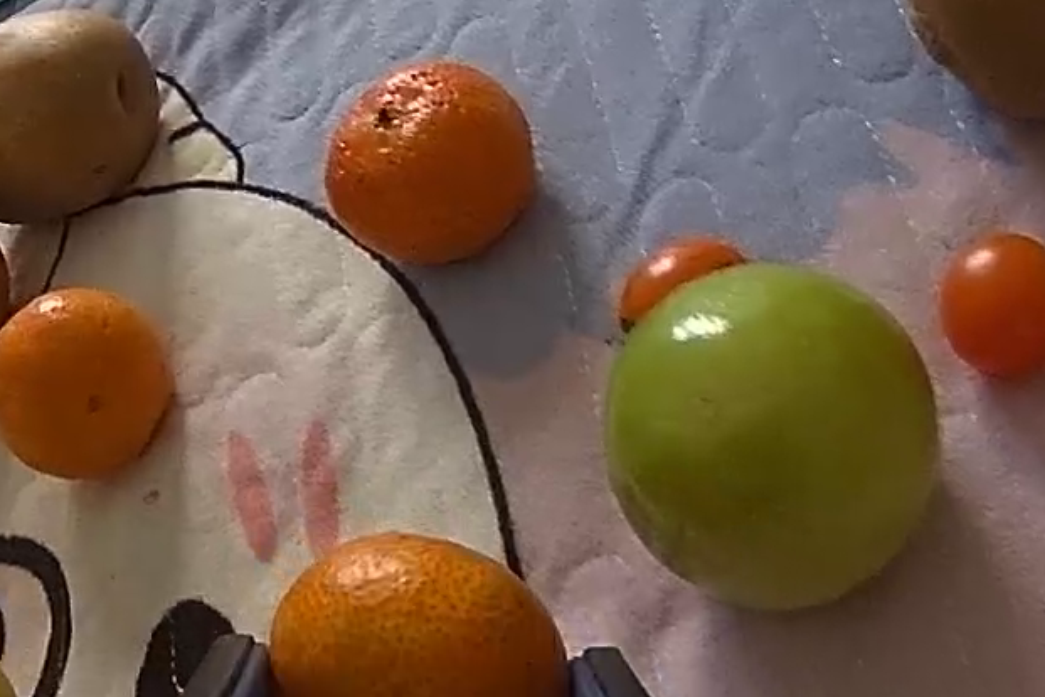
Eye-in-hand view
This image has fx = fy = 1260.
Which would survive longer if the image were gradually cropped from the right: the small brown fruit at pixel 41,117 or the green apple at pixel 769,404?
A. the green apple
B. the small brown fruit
B
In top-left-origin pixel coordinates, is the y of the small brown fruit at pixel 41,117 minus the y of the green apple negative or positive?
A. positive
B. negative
B
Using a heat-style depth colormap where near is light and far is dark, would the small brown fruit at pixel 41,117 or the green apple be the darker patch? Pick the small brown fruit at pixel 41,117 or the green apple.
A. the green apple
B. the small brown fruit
B
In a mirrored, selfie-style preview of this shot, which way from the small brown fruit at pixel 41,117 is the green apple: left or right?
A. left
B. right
A
